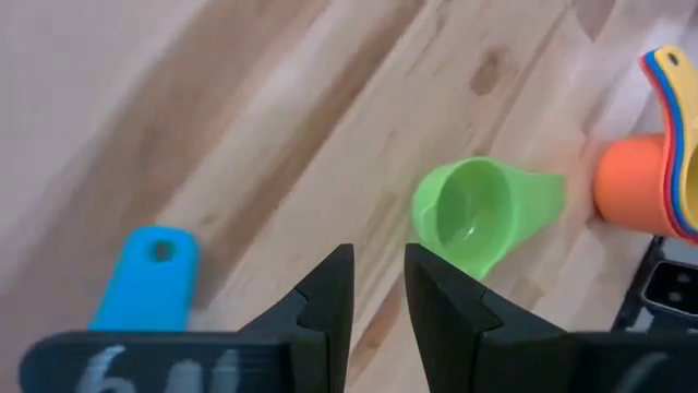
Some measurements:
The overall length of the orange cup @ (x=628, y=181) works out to 7.2 cm.
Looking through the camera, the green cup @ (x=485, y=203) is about 22.8 cm away.
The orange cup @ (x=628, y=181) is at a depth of 26.7 cm.
